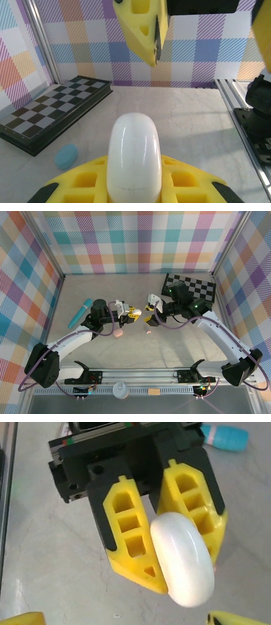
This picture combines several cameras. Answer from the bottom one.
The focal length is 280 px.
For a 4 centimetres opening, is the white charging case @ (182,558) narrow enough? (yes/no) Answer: yes
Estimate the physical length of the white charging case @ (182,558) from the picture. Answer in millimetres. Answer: roughly 46 millimetres
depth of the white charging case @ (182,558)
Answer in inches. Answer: roughly 4.8 inches
